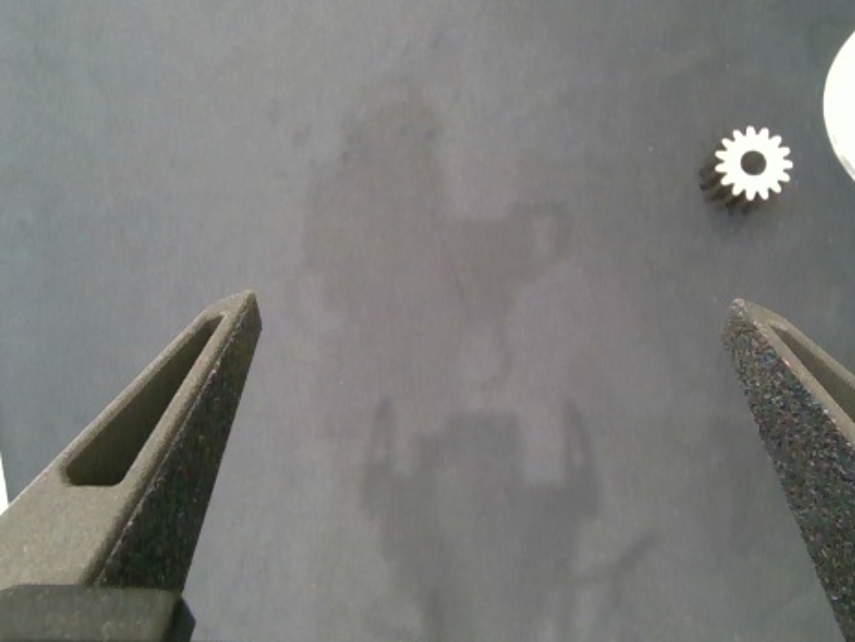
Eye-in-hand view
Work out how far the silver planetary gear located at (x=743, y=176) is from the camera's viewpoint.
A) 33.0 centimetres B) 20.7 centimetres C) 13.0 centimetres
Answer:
A
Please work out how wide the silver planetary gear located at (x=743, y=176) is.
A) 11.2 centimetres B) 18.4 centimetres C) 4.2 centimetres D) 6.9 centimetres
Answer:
C
